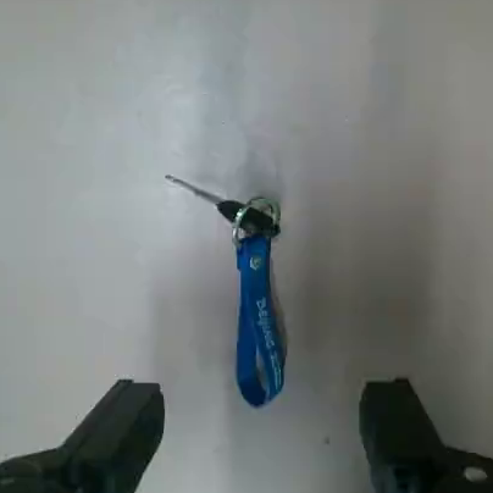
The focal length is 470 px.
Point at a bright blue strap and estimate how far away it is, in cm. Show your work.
Pixel: (259, 341)
Opposite edges: (260, 234), (260, 405)
Size in pixels = 405 − 234 = 171 px
True size ≈ 9.4 cm
Distance from the camera = focal length × true size ÷ size in pixels = 470 × 9.4 ÷ 171 = 25.8 cm
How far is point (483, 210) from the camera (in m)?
0.265
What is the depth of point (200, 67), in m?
0.245
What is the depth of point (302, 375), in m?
0.270
